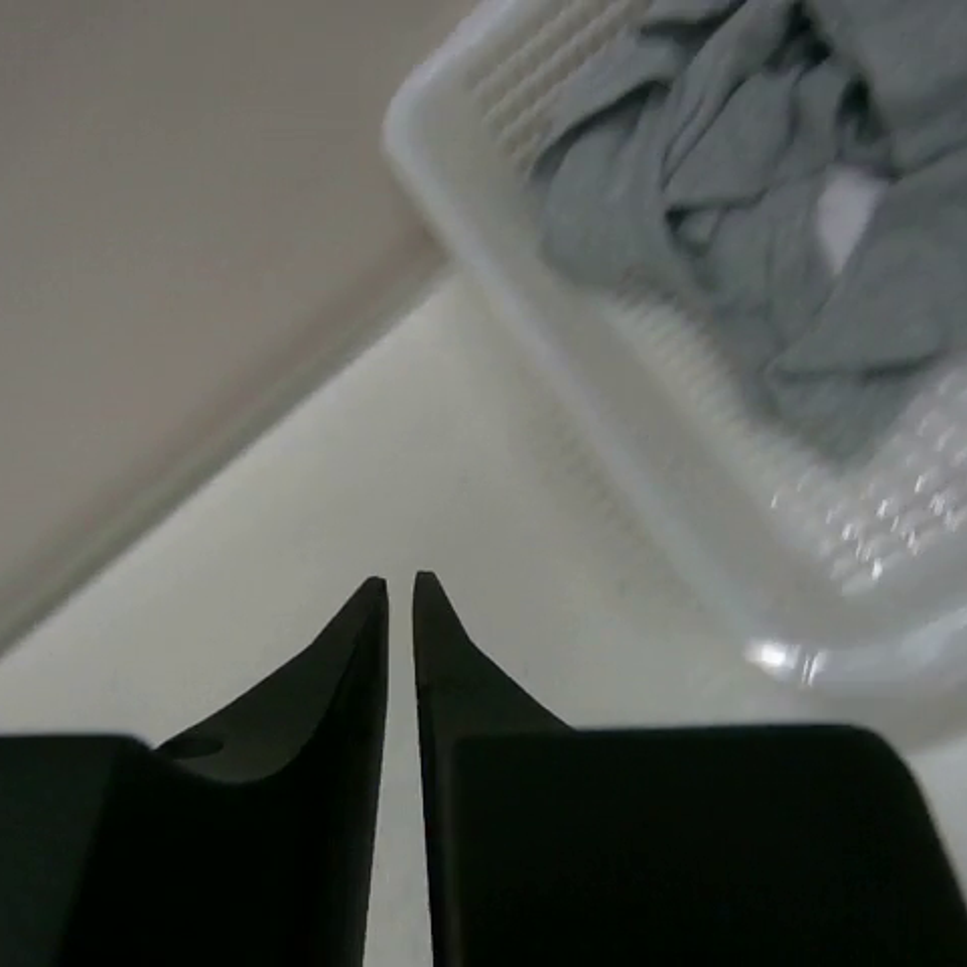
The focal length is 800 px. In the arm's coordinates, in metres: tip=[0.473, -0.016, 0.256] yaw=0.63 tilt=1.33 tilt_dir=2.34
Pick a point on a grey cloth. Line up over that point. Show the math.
Grey cloth: pixel (698, 140)
Going straight down, the gripper lands at: (703, 727)
Error right in the image ≈ 0.051 m
Error up in the image ≈ 0.252 m
Image right, in the arm's axes = (cos(yaw), sin(yaw)) = (cos(0.63), sin(0.63)) = (0.808, 0.589)
Image up, in the arm's axes = (-sin(yaw), cos(yaw)) = (-0.589, 0.808)
Move = error right × image right + error up × image up = 0.051 × (0.808, 0.589) + 0.252 × (-0.589, 0.808) = (-0.107, 0.234) m
Target = tip + move = (0.473, -0.016) + (-0.107, 0.234) = (0.366, 0.218) m
Distance to move = √((-0.107)² + 0.234²) = 0.257 m
Lined up before the move (within 0.02 m)? 0.257 ≥ 0.02, so no
